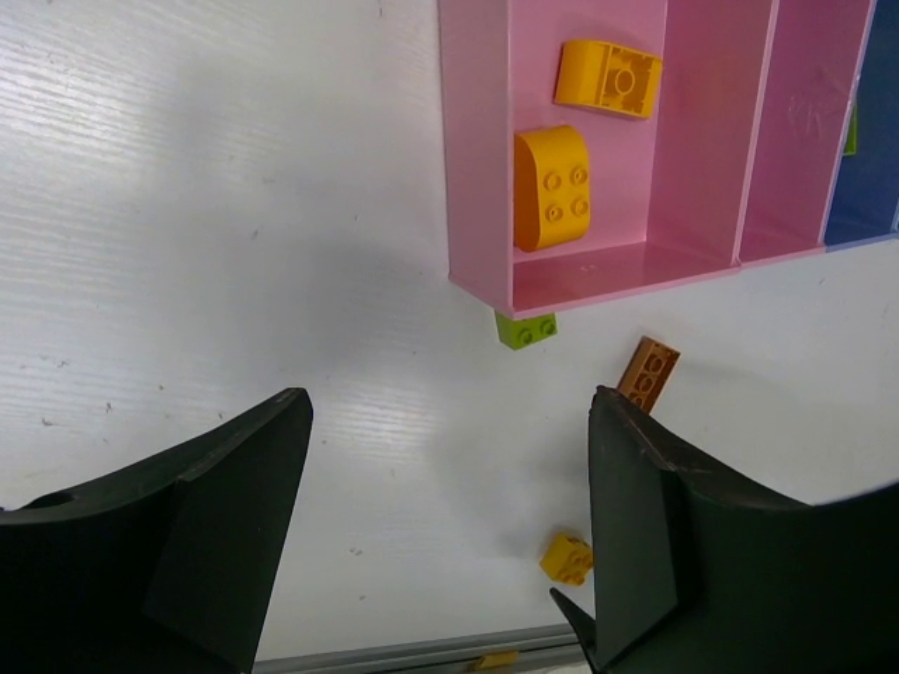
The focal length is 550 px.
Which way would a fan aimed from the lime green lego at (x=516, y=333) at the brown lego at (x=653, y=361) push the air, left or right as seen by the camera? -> Right.
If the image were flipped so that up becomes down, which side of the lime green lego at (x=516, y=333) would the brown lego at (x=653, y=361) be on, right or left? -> Right.
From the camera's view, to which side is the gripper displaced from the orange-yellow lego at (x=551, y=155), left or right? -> Left.
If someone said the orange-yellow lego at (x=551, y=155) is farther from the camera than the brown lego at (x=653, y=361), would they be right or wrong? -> Wrong.
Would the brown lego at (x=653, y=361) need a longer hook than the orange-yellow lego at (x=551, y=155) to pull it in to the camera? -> Yes.
